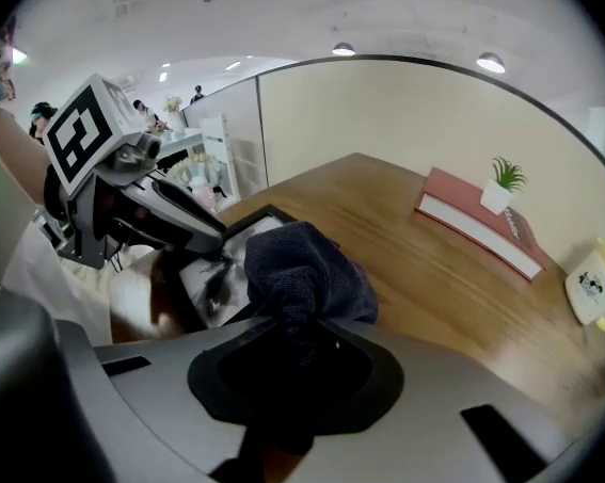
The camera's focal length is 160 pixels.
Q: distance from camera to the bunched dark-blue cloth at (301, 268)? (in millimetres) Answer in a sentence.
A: The camera sees the bunched dark-blue cloth at (301, 268) at a depth of 108 mm.
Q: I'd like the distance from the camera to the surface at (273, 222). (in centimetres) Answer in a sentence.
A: From the viewpoint of this photo, the surface at (273, 222) is 18.9 cm away.
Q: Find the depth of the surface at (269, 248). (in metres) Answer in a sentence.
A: Relative to the camera, the surface at (269, 248) sits at a depth of 0.112 m.
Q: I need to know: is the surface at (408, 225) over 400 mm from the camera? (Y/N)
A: N
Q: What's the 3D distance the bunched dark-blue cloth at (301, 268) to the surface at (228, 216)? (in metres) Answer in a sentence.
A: A straight line from the bunched dark-blue cloth at (301, 268) to the surface at (228, 216) would be 0.163 m long.
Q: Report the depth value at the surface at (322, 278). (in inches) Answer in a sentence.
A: Seen from the camera, the surface at (322, 278) lies at a depth of 4.3 in.
